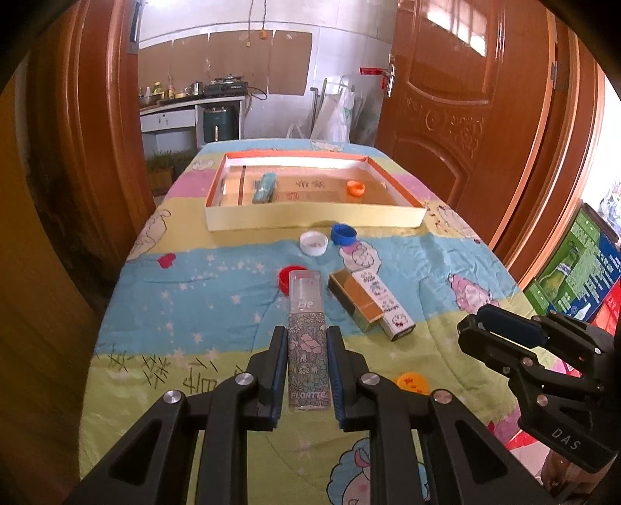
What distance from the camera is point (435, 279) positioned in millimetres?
250

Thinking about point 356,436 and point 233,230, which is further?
point 233,230

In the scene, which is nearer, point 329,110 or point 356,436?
point 356,436

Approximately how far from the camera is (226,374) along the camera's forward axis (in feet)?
0.500

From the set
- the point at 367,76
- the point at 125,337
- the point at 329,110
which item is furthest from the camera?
the point at 367,76

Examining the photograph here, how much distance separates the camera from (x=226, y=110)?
1385 millimetres

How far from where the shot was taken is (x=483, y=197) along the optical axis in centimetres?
54.2

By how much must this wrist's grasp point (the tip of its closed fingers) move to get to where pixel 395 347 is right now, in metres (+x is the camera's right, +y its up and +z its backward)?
(0.073, -0.029, -0.054)

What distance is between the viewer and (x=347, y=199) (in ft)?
1.157

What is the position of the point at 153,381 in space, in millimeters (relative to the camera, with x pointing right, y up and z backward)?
(-114, -81, -134)

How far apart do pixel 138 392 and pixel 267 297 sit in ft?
0.454

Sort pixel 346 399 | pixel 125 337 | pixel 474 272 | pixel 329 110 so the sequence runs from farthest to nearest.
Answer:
pixel 329 110 > pixel 474 272 > pixel 125 337 > pixel 346 399

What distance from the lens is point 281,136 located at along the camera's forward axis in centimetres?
191.4

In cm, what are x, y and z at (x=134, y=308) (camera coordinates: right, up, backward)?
(-16.1, -3.4, -17.6)

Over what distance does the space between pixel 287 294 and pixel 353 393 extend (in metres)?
0.143

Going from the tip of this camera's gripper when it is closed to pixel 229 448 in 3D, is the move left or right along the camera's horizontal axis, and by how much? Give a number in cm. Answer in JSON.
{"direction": "left", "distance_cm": 2.1}

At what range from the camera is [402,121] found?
2.756ft

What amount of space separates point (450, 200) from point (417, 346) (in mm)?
704

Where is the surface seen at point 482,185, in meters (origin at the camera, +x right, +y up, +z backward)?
(0.519, 0.257, -0.538)

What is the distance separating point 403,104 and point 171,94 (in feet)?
6.179

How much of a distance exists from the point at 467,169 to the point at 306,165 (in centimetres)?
53.5

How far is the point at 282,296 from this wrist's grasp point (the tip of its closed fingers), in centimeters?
8.6

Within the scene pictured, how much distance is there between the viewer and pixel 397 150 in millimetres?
928

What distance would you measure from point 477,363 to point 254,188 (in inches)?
14.48

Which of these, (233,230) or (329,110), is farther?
(329,110)

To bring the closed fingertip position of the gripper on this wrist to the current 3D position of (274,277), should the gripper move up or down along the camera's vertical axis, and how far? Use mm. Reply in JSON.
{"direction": "up", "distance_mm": 29}

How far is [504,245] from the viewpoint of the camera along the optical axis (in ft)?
1.722
